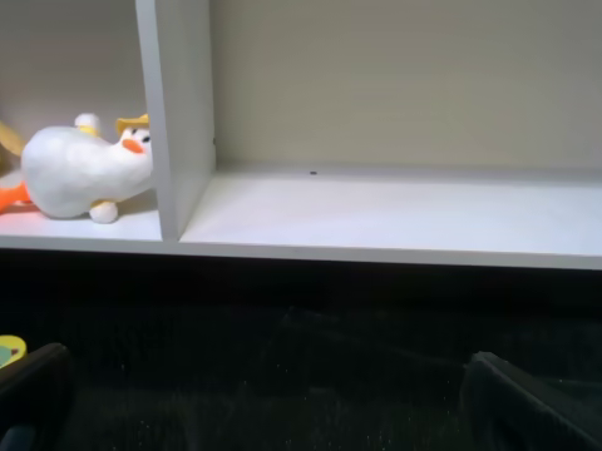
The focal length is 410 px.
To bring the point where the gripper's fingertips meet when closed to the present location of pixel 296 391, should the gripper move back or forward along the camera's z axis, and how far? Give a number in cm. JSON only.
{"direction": "forward", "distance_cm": 20.2}

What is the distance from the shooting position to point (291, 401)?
0.29 metres

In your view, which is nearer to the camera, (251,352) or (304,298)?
(251,352)

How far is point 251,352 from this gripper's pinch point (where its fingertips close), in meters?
0.25

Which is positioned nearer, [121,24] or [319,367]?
[319,367]

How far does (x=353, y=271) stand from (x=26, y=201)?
32.0 centimetres

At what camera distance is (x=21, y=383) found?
0.236 feet

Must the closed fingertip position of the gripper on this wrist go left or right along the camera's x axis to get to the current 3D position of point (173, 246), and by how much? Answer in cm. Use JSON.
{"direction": "left", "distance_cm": 9.5}

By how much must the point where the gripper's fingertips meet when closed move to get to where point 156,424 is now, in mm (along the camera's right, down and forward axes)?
(-90, 102, 168)

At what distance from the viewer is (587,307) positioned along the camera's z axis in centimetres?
40.2

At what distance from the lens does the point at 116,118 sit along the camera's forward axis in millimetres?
423

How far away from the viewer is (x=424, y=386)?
0.31 m

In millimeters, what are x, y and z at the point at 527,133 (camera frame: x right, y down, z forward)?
(257, -105, 488)

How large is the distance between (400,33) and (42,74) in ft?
1.24

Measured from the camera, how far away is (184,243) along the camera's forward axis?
1.061ft

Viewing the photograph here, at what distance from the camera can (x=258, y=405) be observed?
0.29 m

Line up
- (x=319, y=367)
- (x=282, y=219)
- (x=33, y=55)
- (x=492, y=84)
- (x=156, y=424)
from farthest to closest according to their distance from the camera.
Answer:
(x=492, y=84) > (x=33, y=55) > (x=282, y=219) > (x=319, y=367) > (x=156, y=424)

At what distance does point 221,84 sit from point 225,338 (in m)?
0.28

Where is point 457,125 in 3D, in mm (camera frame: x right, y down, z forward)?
(177, -114, 483)

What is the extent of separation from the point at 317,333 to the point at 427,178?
222mm

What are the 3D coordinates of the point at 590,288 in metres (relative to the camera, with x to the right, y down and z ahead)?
(0.287, 0.063, 0.429)

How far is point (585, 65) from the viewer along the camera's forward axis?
0.46 meters

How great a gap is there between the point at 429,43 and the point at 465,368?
0.33 meters

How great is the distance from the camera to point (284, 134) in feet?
1.59

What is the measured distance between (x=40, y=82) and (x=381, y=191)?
374 millimetres

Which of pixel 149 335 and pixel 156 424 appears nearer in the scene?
pixel 156 424

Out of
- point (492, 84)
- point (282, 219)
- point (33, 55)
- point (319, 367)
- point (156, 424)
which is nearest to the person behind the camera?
point (156, 424)
